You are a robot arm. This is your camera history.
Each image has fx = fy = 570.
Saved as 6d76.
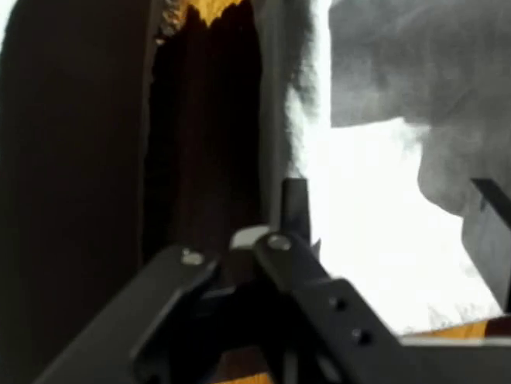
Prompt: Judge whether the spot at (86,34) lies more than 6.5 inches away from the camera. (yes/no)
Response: yes

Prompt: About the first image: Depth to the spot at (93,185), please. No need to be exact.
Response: From the lens, the spot at (93,185) is about 11 inches away.

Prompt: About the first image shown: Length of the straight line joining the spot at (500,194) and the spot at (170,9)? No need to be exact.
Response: A straight line from the spot at (500,194) to the spot at (170,9) would be 5 inches long.

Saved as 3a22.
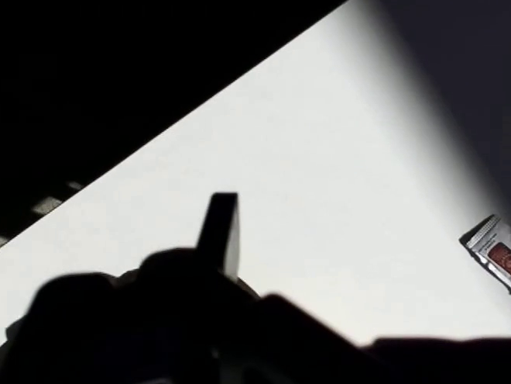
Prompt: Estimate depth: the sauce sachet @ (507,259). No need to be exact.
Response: The depth at the sauce sachet @ (507,259) is 18 inches.

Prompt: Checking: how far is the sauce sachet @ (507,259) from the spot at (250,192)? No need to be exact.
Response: In the real scene, the sauce sachet @ (507,259) and the spot at (250,192) are separated by 9 inches, point to point.

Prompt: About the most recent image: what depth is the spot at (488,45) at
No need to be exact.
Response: The camera is separated from the spot at (488,45) by 16 inches.

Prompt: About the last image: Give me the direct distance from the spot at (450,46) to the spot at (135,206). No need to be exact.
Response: The segment joining the spot at (450,46) and the spot at (135,206) has a length of 12 inches.

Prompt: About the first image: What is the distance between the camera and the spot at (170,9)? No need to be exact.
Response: The spot at (170,9) appears at a camera distance of 7 inches.

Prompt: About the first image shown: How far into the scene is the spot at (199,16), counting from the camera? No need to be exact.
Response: The spot at (199,16) sits 8 inches from the camera.

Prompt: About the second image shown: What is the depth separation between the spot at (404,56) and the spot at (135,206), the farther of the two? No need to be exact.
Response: How much farther the spot at (135,206) is than the spot at (404,56) from the camera: 4 inches.

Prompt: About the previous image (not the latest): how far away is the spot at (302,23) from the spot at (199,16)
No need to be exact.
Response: The segment joining the spot at (199,16) and the spot at (302,23) has a length of 3 inches.

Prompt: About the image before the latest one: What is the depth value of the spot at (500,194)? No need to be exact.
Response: The distance between the lens and the spot at (500,194) is 6 inches.

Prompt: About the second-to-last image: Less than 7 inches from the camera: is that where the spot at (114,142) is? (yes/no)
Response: no

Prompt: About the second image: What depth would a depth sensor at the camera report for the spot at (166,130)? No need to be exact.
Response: In camera coordinates, the spot at (166,130) has a depth of 19 inches.

